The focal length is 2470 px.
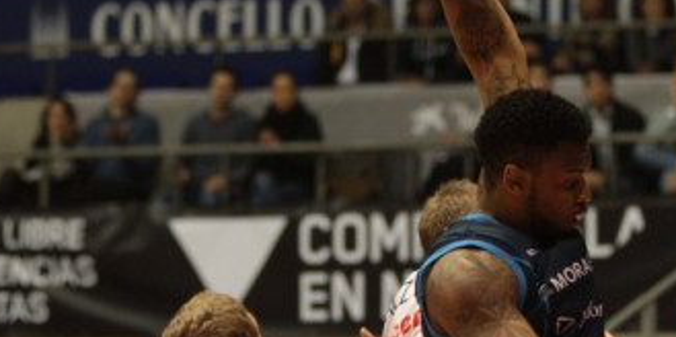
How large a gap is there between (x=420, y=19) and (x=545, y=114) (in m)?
11.6

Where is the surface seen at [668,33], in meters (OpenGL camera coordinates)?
(2.19, 0.89, -16.33)

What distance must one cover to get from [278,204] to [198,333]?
31.5 ft

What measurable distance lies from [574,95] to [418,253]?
1807mm

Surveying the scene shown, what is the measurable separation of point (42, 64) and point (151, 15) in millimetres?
974

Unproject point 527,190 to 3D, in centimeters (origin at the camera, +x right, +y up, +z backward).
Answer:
(44, -5, -568)

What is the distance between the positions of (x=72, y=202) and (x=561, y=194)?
36.2 ft

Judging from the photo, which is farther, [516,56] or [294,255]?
[294,255]

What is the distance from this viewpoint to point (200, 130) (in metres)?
16.5

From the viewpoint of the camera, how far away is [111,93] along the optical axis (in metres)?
16.9

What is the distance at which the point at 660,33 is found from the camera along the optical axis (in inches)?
644

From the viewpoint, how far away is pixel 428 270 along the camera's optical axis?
18.7ft

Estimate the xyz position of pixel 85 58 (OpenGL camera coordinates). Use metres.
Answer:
(-1.92, 0.83, -18.83)

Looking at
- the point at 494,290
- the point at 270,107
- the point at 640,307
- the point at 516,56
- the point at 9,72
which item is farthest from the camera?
the point at 9,72

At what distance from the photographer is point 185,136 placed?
16.6 meters

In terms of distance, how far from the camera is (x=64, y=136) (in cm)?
1671

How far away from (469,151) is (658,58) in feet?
6.42

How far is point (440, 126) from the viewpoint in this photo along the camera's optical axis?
1645 cm

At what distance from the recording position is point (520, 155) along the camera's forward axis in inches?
223

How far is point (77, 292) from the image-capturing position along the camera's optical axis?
15.9 m

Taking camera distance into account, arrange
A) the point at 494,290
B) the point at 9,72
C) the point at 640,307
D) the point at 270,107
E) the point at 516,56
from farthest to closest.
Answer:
the point at 9,72 → the point at 270,107 → the point at 640,307 → the point at 516,56 → the point at 494,290

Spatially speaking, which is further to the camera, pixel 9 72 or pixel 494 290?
pixel 9 72

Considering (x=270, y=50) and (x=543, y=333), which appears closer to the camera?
(x=543, y=333)
